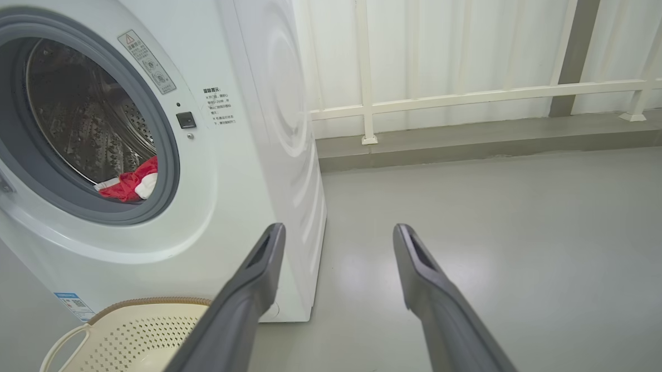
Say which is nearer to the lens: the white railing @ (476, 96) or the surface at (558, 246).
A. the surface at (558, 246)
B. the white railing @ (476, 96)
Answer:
A
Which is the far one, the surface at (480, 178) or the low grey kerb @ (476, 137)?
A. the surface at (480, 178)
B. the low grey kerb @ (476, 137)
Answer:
B
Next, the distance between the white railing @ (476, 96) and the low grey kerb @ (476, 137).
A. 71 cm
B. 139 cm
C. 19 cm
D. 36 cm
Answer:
C
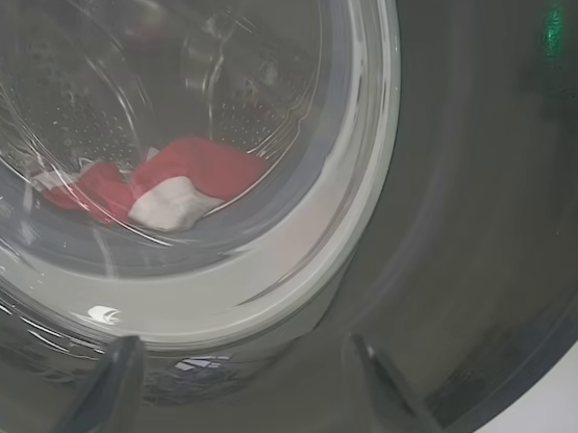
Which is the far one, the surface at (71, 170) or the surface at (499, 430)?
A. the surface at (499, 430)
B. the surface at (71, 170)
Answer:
A
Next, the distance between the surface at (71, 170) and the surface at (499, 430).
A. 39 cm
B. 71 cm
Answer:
B
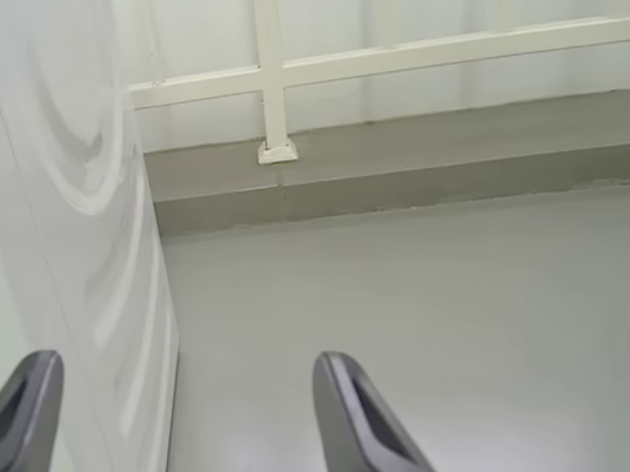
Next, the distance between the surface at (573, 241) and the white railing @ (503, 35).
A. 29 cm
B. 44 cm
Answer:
B
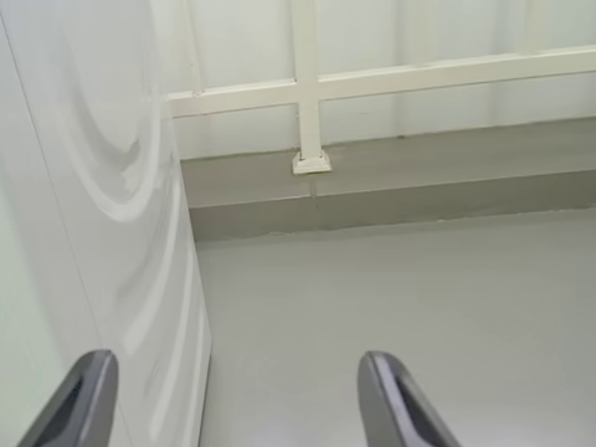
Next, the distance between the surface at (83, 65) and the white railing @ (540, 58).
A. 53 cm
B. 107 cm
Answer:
B
